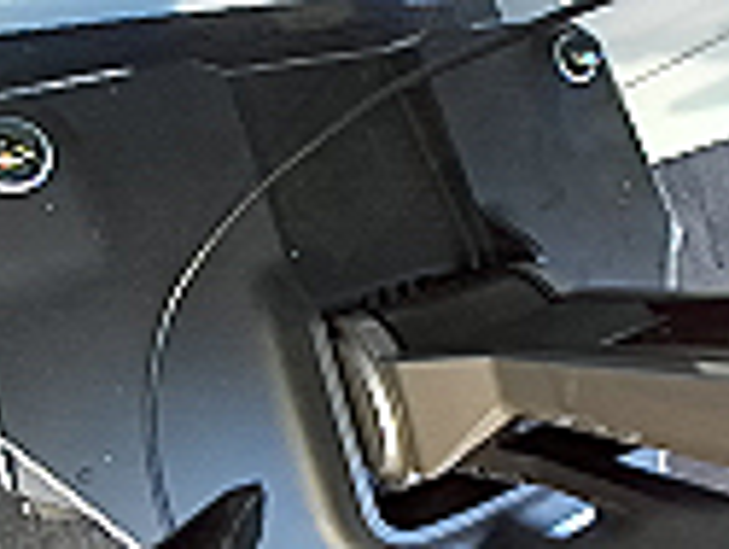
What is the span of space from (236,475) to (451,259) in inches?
10.70

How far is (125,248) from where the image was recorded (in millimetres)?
378

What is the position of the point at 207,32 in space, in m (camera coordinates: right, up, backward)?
(-0.214, 0.329, -0.705)

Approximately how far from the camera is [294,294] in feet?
1.332

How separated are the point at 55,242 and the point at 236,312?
13.8 centimetres

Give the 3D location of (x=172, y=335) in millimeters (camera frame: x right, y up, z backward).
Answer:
(-142, -45, -375)

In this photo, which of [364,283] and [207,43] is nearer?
[364,283]

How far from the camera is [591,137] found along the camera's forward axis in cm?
57.0

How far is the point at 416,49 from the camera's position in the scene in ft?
1.711

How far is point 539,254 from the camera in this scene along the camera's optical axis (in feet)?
1.479

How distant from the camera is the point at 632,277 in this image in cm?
54.6

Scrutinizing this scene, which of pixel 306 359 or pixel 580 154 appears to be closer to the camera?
pixel 306 359

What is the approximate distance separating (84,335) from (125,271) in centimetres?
5.4

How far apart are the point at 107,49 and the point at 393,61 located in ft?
1.236

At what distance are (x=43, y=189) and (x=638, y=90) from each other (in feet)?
2.244

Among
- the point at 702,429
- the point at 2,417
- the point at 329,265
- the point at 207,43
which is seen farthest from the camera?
the point at 207,43

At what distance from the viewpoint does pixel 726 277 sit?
1.043 m

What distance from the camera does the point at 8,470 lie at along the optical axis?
0.330 m

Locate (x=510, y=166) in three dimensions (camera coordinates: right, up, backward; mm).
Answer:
(141, 105, -525)

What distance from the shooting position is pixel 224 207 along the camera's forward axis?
1.351 ft

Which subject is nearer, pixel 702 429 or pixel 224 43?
pixel 702 429

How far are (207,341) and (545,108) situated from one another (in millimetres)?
413

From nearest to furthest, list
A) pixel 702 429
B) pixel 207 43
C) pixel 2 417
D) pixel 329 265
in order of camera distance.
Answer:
1. pixel 702 429
2. pixel 2 417
3. pixel 329 265
4. pixel 207 43
